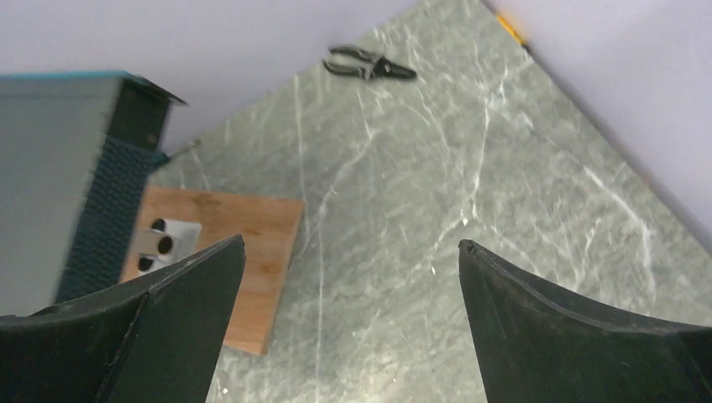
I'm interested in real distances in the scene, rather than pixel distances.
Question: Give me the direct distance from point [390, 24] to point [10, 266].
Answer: 592 mm

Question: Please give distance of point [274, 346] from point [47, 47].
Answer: 500 mm

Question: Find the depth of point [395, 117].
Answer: 556 mm

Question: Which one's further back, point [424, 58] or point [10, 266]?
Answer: point [424, 58]

